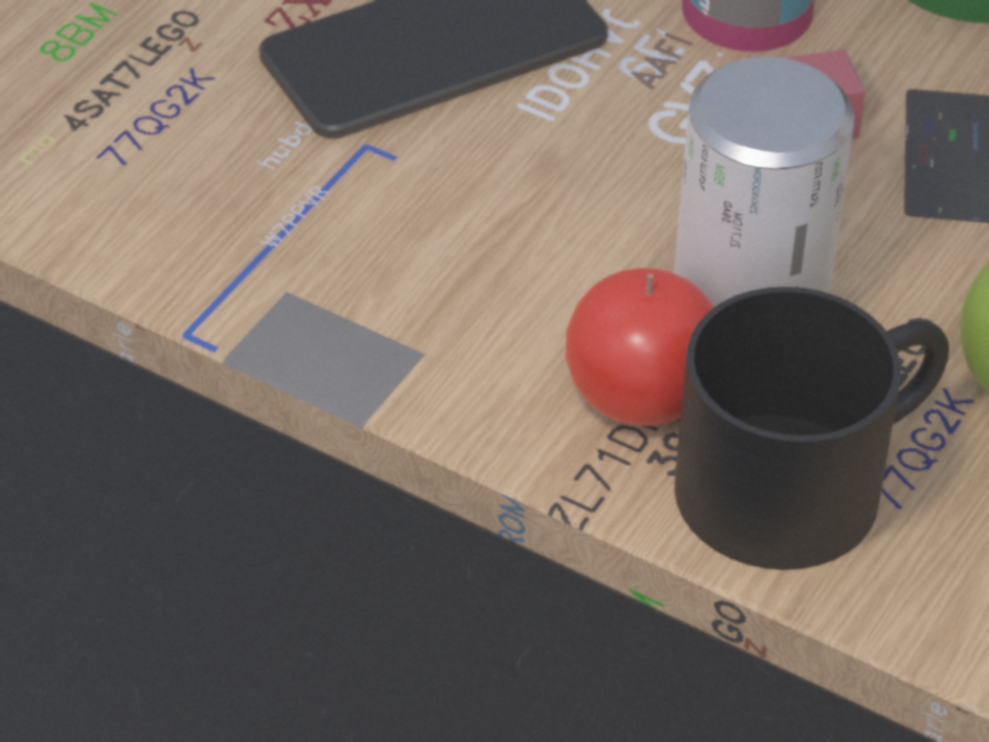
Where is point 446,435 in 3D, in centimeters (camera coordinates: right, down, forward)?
(-2.0, 2.6, 121.7)

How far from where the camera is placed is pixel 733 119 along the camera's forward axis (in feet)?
3.84

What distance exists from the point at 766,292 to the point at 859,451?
0.08 m

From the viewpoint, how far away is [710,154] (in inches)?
46.03

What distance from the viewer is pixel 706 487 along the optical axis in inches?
45.57

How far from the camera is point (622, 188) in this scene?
1.32 meters

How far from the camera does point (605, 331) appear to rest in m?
1.19

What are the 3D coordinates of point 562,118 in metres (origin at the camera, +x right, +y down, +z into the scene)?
(0.031, -0.115, 1.354)

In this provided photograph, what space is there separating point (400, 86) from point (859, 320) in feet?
0.94

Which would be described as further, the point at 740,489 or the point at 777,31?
the point at 777,31

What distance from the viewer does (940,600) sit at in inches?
45.73

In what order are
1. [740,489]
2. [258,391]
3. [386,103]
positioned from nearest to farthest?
[740,489] < [258,391] < [386,103]

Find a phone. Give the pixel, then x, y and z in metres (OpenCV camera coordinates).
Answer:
[419, 55], at (-0.035, -0.146, 1.370)

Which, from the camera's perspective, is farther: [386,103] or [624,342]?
[386,103]

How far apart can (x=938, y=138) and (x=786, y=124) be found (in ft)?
0.65

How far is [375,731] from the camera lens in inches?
80.07

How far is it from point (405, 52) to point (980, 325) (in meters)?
0.32

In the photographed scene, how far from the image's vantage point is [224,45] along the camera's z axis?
4.544ft
